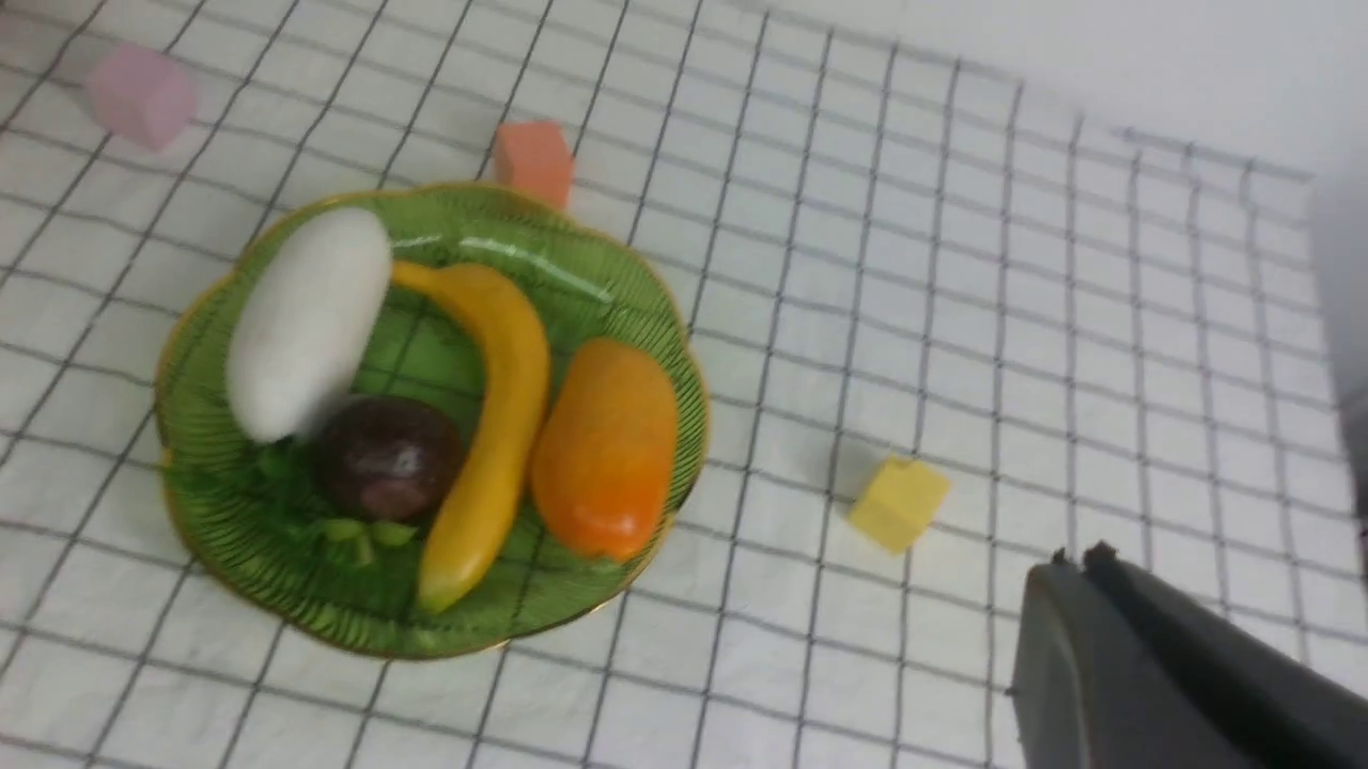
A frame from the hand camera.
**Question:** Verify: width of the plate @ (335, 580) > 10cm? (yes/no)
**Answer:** yes

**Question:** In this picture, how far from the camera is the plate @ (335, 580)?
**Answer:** Roughly 44.2cm.

